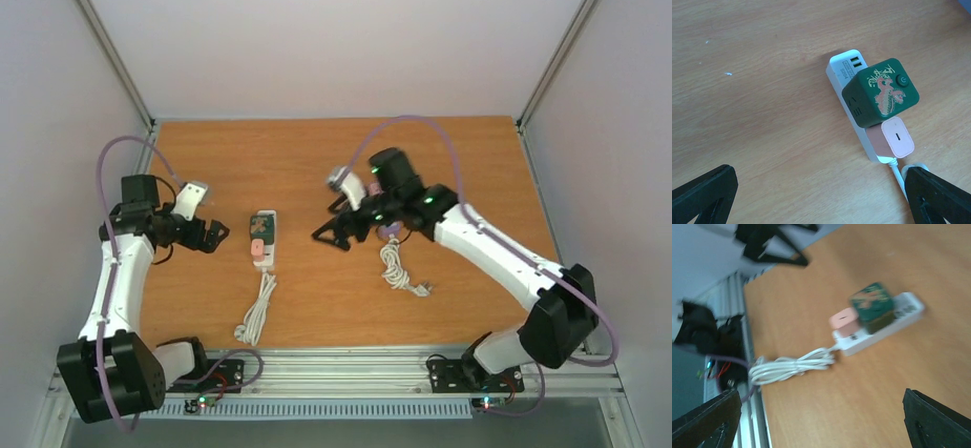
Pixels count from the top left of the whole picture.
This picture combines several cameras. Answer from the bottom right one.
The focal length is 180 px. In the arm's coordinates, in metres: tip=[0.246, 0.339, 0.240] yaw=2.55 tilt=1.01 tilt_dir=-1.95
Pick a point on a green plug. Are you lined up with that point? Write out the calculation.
Green plug: pixel (872, 303)
Where the gripper would land, going straight down: (868, 426)
Error right in the picture ≈ 0.034 m
Error up in the picture ≈ 0.158 m
Picture right, in the arm's axes = (cos(yaw), sin(yaw)) = (cos(2.55), sin(2.55)) = (-0.830, 0.558)
Picture up, in the arm's axes = (-sin(yaw), cos(yaw)) = (-0.558, -0.830)
Move = error right × picture right + error up × picture up = 0.034 × (-0.830, 0.558) + 0.158 × (-0.558, -0.830) = (-0.116, -0.112) m
Goal = tip + move = (0.246, 0.339) + (-0.116, -0.112) = (0.130, 0.227) m
Distance to move = √((-0.116)² + (-0.112)²) = 0.161 m
Lined up (within 0.02 m)? 0.161 ≥ 0.02, so no
